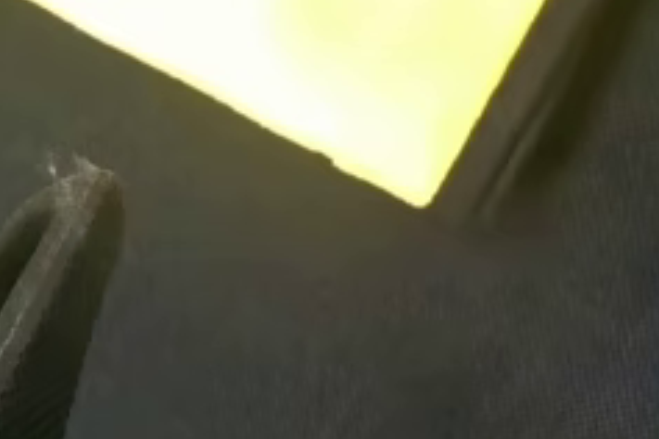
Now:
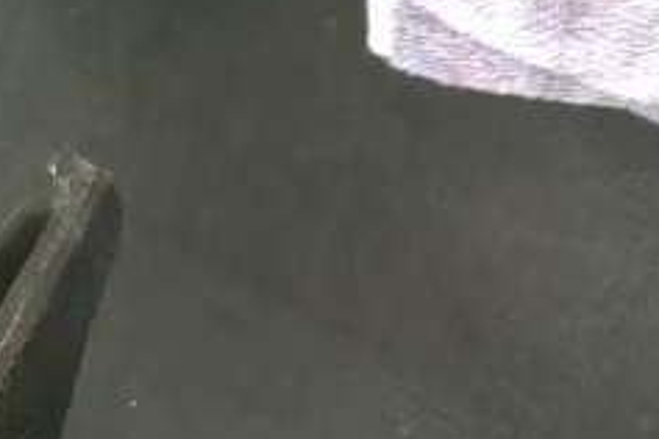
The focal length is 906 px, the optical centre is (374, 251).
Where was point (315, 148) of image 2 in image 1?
out of view
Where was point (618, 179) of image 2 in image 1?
out of view
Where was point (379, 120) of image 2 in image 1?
out of view
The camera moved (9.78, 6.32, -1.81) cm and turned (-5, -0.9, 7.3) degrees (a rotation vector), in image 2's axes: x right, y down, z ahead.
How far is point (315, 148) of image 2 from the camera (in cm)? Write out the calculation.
Same point in image 1: out of view, so can't triangulate
Estimated depth ≈ 25.5 cm
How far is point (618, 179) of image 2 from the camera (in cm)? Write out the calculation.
Same point in image 1: out of view, so can't triangulate
Estimated depth ≈ 24.2 cm
